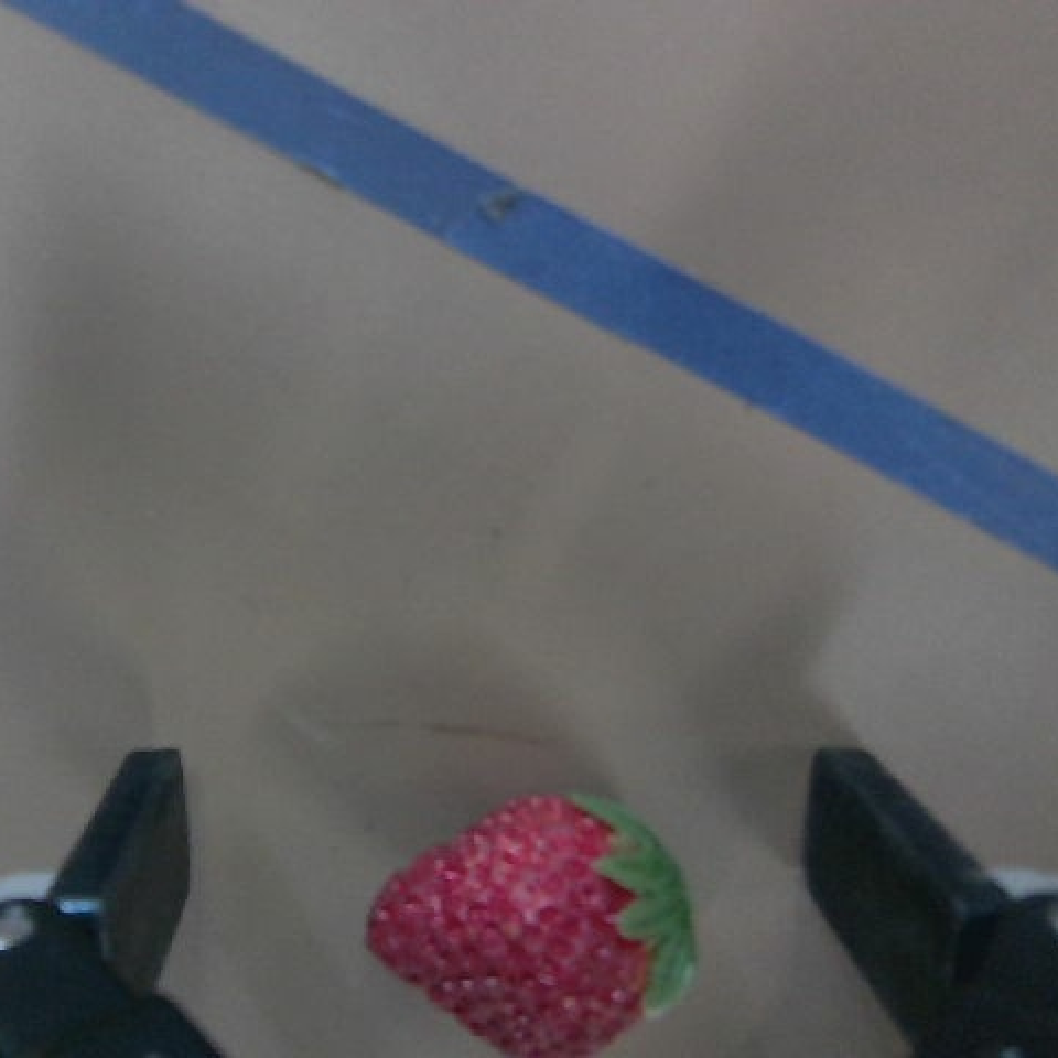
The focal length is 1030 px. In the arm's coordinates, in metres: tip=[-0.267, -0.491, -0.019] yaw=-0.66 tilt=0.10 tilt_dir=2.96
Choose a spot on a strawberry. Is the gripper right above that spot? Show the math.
Strawberry: pixel (543, 926)
Going straight down, the gripper lands at: (491, 775)
Error right in the image ≈ 0.008 m
Error up in the image ≈ -0.002 m
Image right, in the arm's axes = (cos(yaw), sin(yaw)) = (cos(-0.66), sin(-0.66)) = (0.790, -0.613)
Image up, in the arm's axes = (-sin(yaw), cos(yaw)) = (0.613, 0.790)
Move = error right * image right + error up * image up = 0.008 * (0.790, -0.613) + (-0.002) * (0.613, 0.790) = (0.005, -0.006) m
Goal = tip + move = (-0.267, -0.491) + (0.005, -0.006) = (-0.262, -0.497) m
Length of the move = sqrt(0.005^2 + (-0.006)^2) = 0.008 m
Lined up (within 0.02 m)? 0.008 < 0.02, so yes
